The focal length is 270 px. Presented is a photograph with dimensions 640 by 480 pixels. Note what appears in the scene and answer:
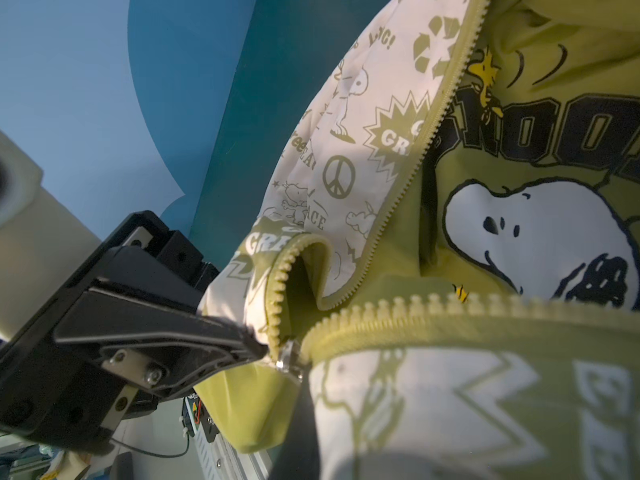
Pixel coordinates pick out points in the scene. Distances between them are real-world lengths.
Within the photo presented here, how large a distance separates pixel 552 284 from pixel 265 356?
6.20 inches

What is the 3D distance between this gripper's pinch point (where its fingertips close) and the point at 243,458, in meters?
0.349

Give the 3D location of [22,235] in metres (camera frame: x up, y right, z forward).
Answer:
(0.002, -0.116, 0.103)

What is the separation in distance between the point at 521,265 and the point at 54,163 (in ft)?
2.327

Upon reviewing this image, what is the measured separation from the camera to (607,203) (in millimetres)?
146

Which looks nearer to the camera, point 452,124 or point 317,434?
point 317,434

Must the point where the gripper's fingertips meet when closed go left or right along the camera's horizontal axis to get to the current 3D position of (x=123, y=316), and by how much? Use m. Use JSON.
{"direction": "left", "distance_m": 0.076}

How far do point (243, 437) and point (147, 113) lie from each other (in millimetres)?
604

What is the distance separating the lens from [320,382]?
8.2 centimetres

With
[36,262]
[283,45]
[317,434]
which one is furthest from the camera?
[283,45]

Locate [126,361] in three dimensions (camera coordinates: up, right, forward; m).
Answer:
(-0.050, -0.086, 0.121)

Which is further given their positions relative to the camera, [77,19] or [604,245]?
[77,19]

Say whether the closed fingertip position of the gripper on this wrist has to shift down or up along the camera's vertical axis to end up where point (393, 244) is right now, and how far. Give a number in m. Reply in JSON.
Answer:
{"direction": "up", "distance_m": 0.042}

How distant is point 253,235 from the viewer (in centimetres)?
12.3

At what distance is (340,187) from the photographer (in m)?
0.199

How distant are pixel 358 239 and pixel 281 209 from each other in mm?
83

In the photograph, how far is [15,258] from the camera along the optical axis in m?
0.103

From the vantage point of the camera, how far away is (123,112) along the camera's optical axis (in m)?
0.518

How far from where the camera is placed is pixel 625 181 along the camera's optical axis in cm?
14.2

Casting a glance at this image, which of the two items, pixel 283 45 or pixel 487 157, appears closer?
pixel 487 157

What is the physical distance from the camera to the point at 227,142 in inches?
21.04

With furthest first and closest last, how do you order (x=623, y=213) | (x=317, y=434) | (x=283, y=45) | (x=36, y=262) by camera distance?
(x=283, y=45) → (x=623, y=213) → (x=36, y=262) → (x=317, y=434)

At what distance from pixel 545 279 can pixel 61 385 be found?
23.5 cm

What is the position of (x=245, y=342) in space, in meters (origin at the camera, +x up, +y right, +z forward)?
(-0.036, -0.029, 0.105)

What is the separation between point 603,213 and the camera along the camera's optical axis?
146 mm

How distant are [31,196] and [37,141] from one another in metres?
0.561

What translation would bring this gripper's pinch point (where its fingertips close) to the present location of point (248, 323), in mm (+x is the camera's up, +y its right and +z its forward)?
(16, -25, 6)
